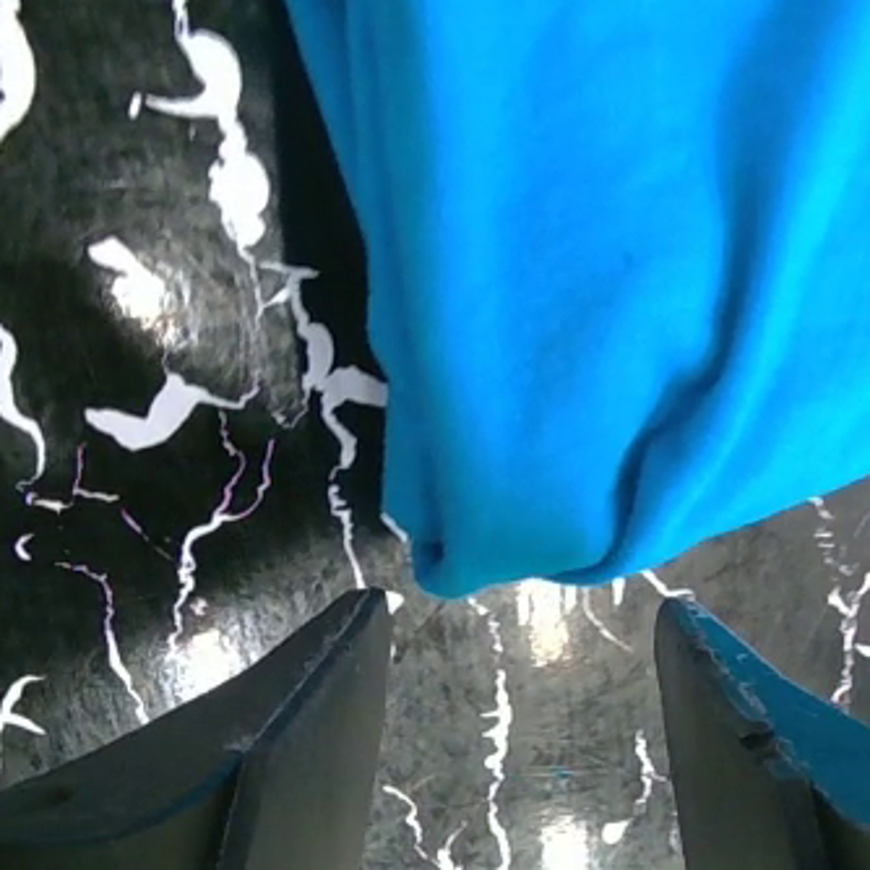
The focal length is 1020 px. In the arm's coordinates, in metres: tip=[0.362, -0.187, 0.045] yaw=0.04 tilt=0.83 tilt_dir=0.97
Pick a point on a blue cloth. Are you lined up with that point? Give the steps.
Blue cloth: pixel (772, 183)
Going straight down, the gripper lands at: (416, 571)
Error right in the image ≈ 0.037 m
Error up in the image ≈ 0.065 m
Image right, in the arm's axes = (cos(yaw), sin(yaw)) = (cos(0.04), sin(0.04)) = (0.999, 0.040)
Image up, in the arm's axes = (-sin(yaw), cos(yaw)) = (-0.040, 0.999)
Move = error right × image right + error up × image up = 0.037 × (0.999, 0.040) + 0.065 × (-0.040, 0.999) = (0.034, 0.066) m
Goal = tip + move = (0.362, -0.187) + (0.034, 0.066) = (0.396, -0.121) m
Length of the move = √(0.034² + 0.066²) = 0.074 m
Lined up (within 0.02 m)? 0.074 ≥ 0.02, so no
